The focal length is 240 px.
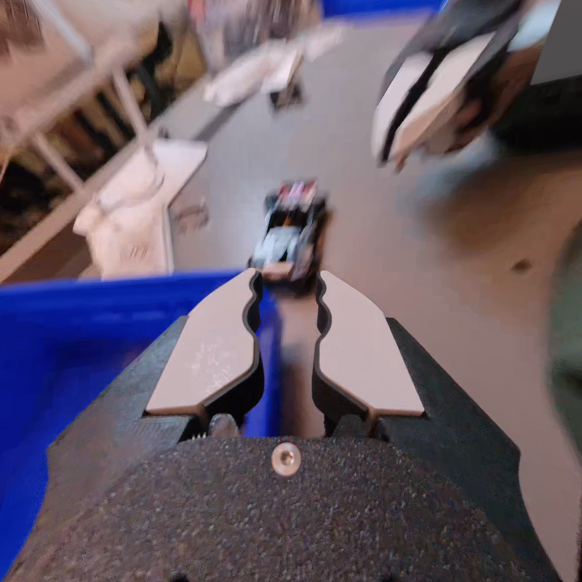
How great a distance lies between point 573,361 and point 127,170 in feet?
2.11

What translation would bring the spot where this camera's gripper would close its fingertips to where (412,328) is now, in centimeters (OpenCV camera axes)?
(11.5, 4.5, 8.6)

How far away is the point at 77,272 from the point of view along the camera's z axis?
1.192 feet

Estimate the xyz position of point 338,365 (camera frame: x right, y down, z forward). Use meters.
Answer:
(0.014, 0.022, 0.074)

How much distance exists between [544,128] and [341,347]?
1.323ft

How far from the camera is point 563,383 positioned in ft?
0.58

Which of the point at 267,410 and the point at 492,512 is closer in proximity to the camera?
the point at 492,512

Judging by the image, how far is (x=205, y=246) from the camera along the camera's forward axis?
33.6 cm

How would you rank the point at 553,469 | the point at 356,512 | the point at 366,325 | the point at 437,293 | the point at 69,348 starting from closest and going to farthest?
the point at 356,512 < the point at 366,325 < the point at 553,469 < the point at 437,293 < the point at 69,348

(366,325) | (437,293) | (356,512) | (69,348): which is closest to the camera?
(356,512)

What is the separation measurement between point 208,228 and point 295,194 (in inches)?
5.27

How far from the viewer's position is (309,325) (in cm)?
25.2

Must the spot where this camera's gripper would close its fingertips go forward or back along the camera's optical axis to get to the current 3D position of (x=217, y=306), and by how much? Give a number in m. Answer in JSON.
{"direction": "back", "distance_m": 0.046}

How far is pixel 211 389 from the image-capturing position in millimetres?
66

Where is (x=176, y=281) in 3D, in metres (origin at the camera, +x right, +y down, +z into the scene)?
(-0.088, -0.007, 0.187)

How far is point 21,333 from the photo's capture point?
0.26 meters

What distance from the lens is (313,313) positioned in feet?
0.84

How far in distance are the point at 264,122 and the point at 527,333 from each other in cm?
49.3

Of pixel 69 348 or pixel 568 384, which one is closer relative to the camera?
pixel 568 384

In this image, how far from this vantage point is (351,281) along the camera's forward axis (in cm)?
26.6

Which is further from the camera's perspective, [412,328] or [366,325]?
[412,328]

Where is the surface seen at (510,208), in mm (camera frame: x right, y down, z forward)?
(239, -90, 266)

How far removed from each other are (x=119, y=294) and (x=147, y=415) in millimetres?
186

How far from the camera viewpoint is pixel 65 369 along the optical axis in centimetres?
28.4

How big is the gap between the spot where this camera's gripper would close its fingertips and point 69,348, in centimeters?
32.1

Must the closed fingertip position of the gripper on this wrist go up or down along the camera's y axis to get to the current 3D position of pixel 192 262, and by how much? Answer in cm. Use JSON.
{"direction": "up", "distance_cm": 2.8}

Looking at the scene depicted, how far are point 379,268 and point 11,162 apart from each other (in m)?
2.42
